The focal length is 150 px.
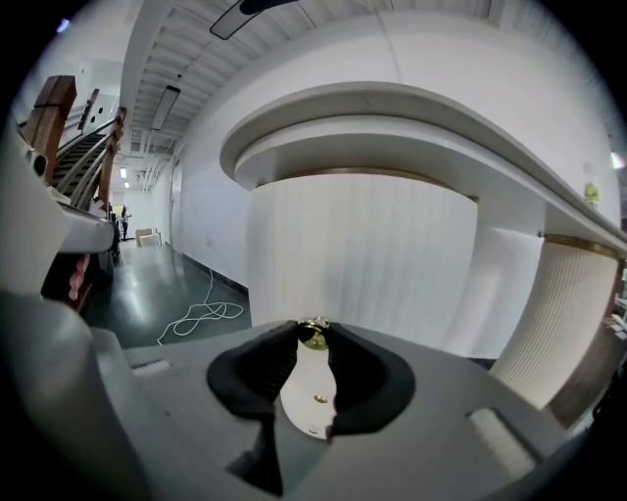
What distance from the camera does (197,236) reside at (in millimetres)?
1584

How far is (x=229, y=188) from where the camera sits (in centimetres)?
111.9

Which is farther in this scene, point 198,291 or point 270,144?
point 198,291

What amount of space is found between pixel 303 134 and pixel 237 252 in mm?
1244

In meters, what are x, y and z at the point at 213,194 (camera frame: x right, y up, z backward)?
(-1.024, 0.576, -1.279)

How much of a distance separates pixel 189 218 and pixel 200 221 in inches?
17.77

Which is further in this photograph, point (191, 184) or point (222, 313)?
point (191, 184)

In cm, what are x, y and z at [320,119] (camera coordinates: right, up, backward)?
(0.5, 9.5, -8.6)

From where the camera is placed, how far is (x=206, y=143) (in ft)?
4.35

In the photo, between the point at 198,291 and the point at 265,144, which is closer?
the point at 265,144

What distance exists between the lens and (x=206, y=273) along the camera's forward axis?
1.54 m

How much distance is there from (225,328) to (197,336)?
200 mm

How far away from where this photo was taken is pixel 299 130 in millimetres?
95

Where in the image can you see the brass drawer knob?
(314, 339)

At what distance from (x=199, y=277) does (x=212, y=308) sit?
0.72m

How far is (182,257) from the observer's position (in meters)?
2.03

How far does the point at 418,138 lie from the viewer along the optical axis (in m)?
0.07

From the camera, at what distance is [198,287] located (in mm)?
1263
